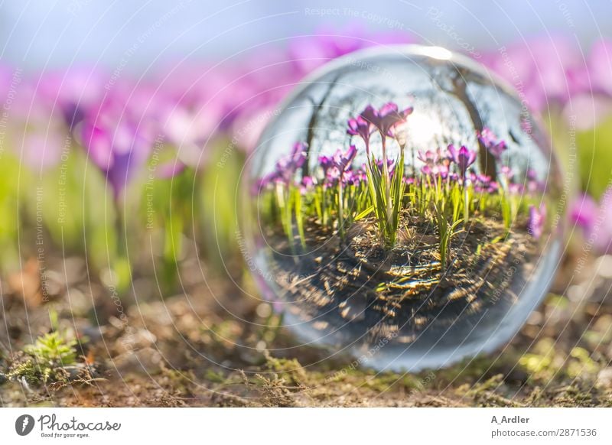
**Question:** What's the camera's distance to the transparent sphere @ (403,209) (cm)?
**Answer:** 21.8 centimetres

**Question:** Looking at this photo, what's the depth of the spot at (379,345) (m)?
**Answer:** 0.236 metres

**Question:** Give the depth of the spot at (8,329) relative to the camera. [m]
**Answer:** 0.264 metres

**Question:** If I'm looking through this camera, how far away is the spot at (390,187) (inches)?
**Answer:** 8.5 inches

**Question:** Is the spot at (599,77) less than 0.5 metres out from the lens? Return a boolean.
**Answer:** true

